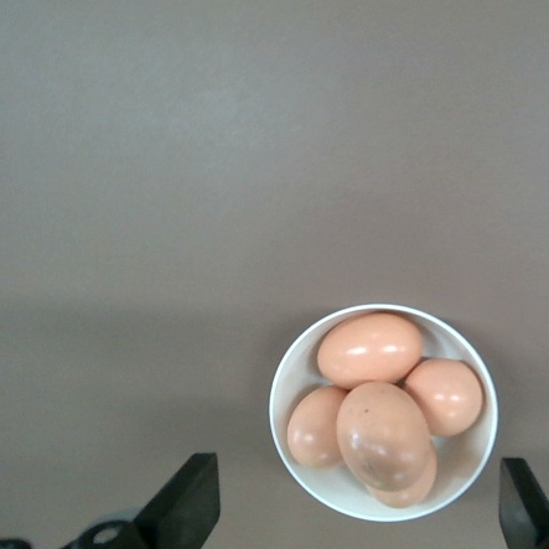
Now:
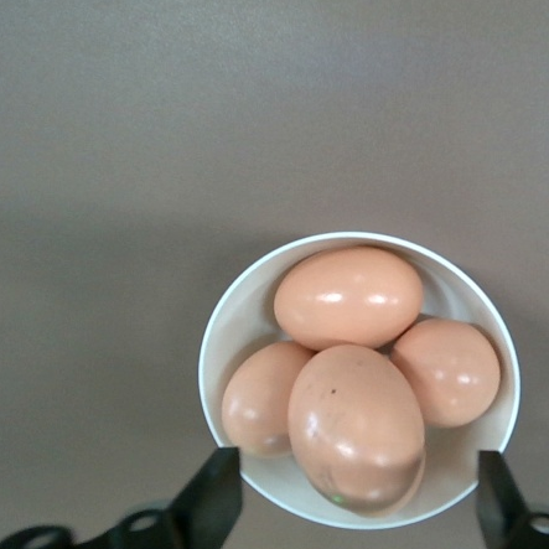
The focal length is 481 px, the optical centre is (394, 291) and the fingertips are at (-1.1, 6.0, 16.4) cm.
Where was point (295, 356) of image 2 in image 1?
[335, 395]
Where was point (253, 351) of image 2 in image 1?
[305, 395]
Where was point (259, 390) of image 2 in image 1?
[313, 422]
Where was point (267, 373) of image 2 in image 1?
[316, 409]
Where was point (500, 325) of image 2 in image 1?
[477, 359]
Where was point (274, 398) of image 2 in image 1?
[324, 425]
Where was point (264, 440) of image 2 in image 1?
[320, 456]
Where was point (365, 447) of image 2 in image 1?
[391, 449]
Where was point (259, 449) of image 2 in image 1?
[317, 462]
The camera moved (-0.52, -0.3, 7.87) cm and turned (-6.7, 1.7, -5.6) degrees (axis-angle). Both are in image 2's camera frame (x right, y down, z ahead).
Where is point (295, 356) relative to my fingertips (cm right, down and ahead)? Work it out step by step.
In image 1: (335, 395)
Lens distortion: small
Corrected for the turn = (335, 395) rotated by (6.7, -1.7, 5.6) degrees = (315, 331)
Disparity in y = 331 - 356 = -25 px
Pixels from centre = 331 - 291 = 40 px
Depth = (focal length · move down - pixels from centre · move ahead) / disparity = (481 · (-0.3) - 40 · 7.87) / (-25) = (-144.3 - 314.8) / (-25) = -459.1 / (-25) = 18.4 cm
Right of the camera = (x - centre x) · depth / focal length = (295 - 394) · 18.4 / 481 = -3.8 cm
Down from the camera = (y - centre y) · depth / focal length = (356 - 291) · 18.4 / 481 = 2.5 cm
From the fingertips = (right, down, depth) - fingertips = (-3.8, 2.5, 18.4) - (-1.1, 6.0, 16.4) = (-2.7, -3.5, 2.0) cm
If I closed now, would that point be between the fingertips? no
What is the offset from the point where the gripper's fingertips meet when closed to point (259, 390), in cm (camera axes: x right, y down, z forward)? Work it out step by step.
In image 1: (313, 422)
Lens distortion: small
Corrected for the turn = (313, 422) rotated by (6.7, -1.7, 5.6) degrees = (291, 355)
Disparity in y = 355 - 390 = -35 px
Pixels from centre = 355 - 291 = 64 px
Depth = (focal length · move down - pixels from centre · move ahead) / disparity = (481 · (-0.3) - 64 · 7.87) / (-35) = (-144.3 - 503.68) / (-35) = -647.98 / (-35) = 18.5 cm
Right of the camera = (x - centre x) · depth / focal length = (259 - 394) · 18.5 / 481 = -5.2 cm
Down from the camera = (y - centre y) · depth / focal length = (390 - 291) · 18.5 / 481 = 3.8 cm
From the fingertips = (right, down, depth) - fingertips = (-5.2, 3.8, 18.5) - (-1.1, 6.0, 16.4) = (-4.1, -2.2, 2.1) cm
If I closed now, would that point be between the fingertips? no
